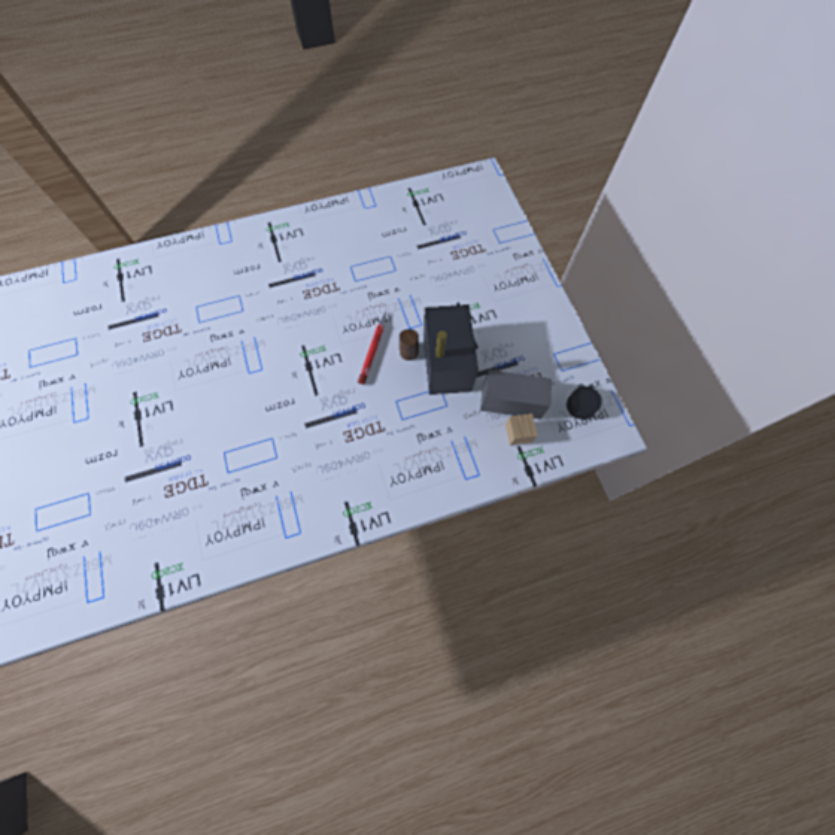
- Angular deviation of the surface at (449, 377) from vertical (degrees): 1
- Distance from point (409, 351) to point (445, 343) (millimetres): 94
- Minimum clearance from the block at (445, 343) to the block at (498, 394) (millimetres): 14
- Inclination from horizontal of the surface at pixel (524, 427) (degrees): 0
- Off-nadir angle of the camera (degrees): 21
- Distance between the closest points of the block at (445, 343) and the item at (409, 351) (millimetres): 9
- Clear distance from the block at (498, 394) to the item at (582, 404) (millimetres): 34
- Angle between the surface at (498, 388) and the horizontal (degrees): 0
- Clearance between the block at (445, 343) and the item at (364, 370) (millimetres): 59
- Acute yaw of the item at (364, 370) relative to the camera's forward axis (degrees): 14
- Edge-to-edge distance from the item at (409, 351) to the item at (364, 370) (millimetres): 32
